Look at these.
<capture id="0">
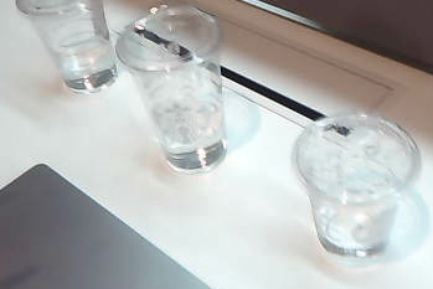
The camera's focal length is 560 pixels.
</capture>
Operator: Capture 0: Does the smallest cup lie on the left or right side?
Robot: right
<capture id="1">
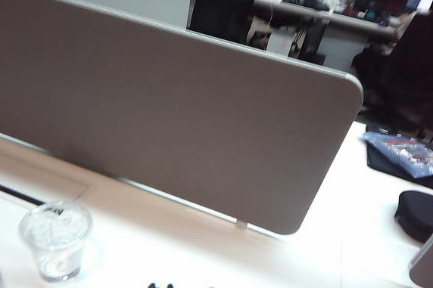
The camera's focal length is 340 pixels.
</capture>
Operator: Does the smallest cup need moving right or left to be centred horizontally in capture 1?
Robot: right
